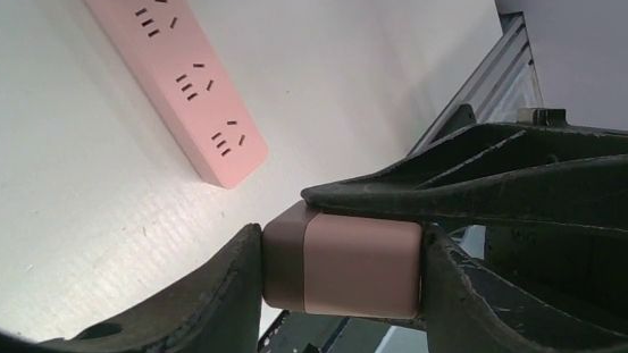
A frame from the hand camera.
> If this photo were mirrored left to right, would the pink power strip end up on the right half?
yes
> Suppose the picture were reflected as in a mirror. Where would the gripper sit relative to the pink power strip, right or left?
left
